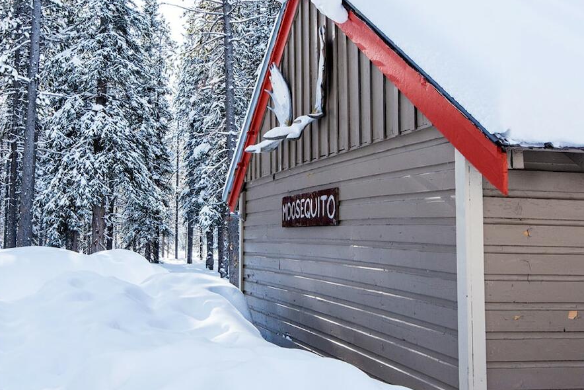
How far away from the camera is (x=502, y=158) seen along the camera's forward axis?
3.64 meters

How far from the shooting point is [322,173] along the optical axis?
6.67 meters

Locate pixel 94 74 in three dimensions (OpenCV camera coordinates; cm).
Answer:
(-647, -394, 1694)

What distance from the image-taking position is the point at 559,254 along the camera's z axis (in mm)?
4314

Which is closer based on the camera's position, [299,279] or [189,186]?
[299,279]

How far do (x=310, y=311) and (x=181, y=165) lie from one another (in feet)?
133

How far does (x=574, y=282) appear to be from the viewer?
4.34 meters

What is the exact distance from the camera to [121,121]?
17484 mm

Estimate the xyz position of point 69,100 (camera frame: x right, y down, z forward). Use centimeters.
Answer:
(-752, -320, 1750)

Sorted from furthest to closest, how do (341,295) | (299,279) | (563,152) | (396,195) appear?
(299,279) > (341,295) > (396,195) > (563,152)

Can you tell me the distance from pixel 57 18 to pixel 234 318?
57.3ft

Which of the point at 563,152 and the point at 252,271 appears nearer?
the point at 563,152

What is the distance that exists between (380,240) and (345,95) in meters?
1.69

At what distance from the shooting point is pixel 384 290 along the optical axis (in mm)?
5302

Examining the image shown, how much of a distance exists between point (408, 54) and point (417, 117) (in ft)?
1.81

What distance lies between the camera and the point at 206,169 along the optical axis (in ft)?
69.2

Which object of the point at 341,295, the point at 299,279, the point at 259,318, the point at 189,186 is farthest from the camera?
the point at 189,186

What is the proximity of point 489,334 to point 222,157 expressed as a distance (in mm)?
15239

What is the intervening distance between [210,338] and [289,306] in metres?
2.14

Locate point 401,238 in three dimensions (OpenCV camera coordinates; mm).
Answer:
(979, 392, 5024)

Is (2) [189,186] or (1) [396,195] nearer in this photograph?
(1) [396,195]

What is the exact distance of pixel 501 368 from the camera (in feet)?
13.5

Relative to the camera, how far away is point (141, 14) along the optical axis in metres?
17.7
